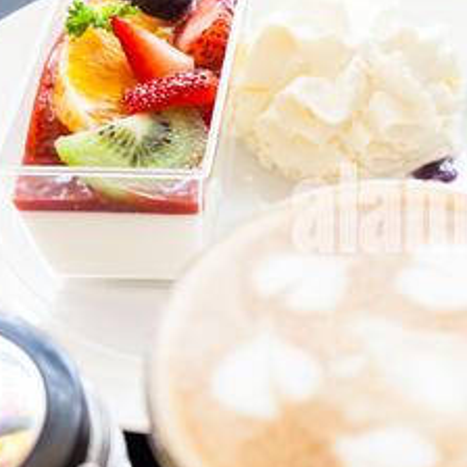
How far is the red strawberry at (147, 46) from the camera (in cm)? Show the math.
Edges: (111, 19), (194, 68)
Actual span: about 2.7 cm
Apparent span = sqrt((194 - 111)^2 + (68 - 19)^2) = 96 px
Focal length: about 1810 px
Depth = focal length * actual span / apparent span = 1810 * 2.7 / 96 = 50.9 cm
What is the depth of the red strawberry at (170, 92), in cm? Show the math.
Edges: (124, 94), (217, 89)
Actual span: about 2.6 cm
Apparent span = sqrt((217 - 124)^2 + (94 - 89)^2) = 93 px
Depth = focal length * actual span / apparent span = 1810 * 2.6 / 93 = 50.6 cm
